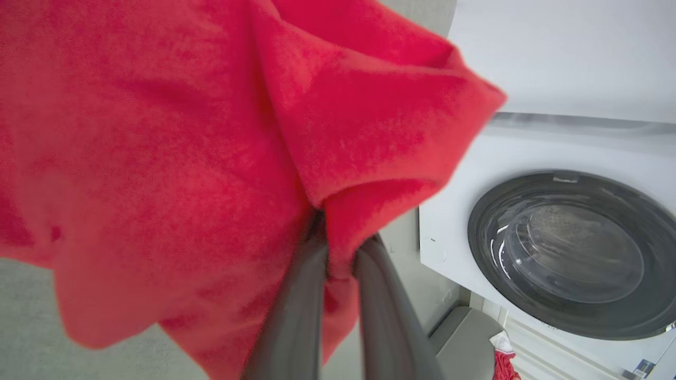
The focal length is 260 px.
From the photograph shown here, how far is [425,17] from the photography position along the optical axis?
0.244 metres

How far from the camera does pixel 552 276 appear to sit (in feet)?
2.167

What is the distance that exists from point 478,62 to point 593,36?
0.220 metres

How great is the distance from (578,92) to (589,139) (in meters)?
0.129

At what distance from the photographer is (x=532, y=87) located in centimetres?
58.9

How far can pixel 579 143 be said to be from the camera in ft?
1.623

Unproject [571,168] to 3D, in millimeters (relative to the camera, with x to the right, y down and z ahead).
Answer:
(481, -40, 513)

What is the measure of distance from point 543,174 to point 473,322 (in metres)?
1.443

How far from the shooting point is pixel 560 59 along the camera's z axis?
0.503 m

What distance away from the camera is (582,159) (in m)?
0.498

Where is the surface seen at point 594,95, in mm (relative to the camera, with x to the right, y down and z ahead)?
(546, -195, 521)

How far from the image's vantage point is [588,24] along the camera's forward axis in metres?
0.423

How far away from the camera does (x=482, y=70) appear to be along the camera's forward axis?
62.8 cm

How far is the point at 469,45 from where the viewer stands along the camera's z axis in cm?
58.6

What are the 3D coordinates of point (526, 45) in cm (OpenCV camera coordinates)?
(39.2, -29.3, 51.7)
